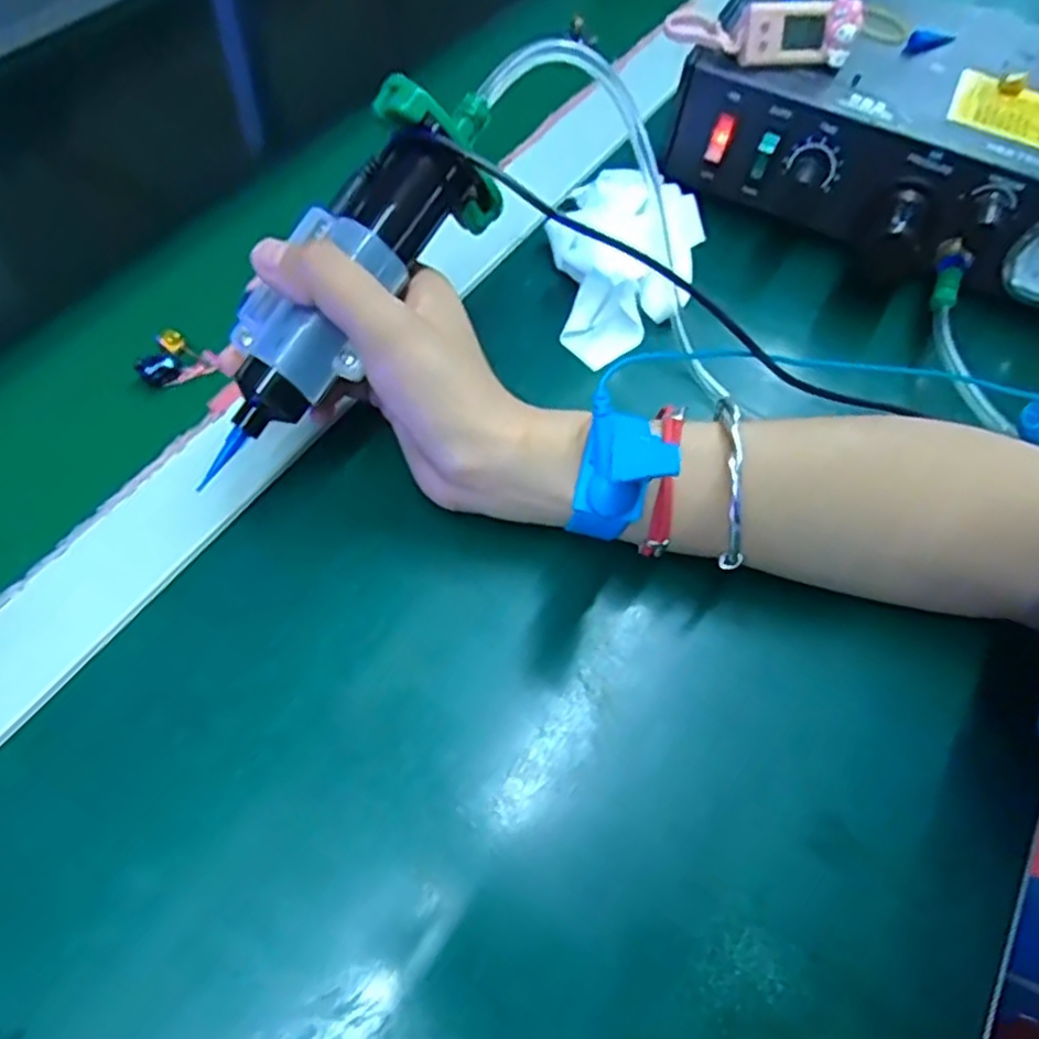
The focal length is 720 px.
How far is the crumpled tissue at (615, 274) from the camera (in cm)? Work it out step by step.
Edges: (602, 170), (601, 369)
Real size ~ 9.5 cm
Size in pixels = sqrt((602 - 601)**2 + (369 - 170)**2) = 199 px
Depth = focal length * real size / size in pixels = 720 * 9.5 / 199 = 34.4 cm
